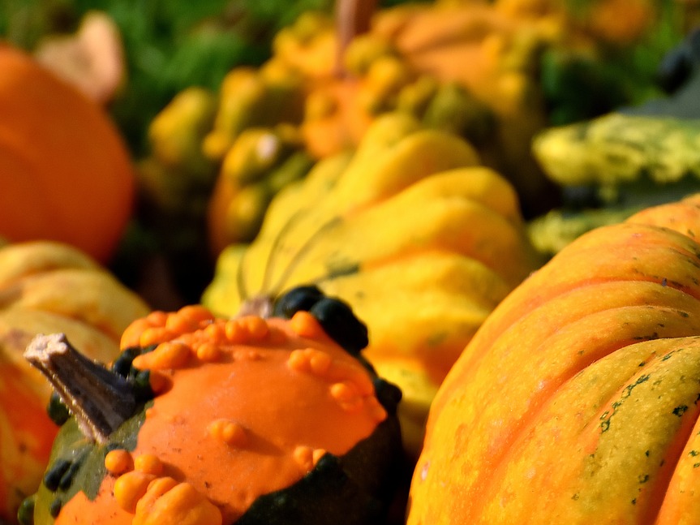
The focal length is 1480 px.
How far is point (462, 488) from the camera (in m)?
0.37
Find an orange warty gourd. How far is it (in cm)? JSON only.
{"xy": [225, 481], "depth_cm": 39.1}
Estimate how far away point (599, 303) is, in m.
0.39
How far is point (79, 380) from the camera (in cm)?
39.3
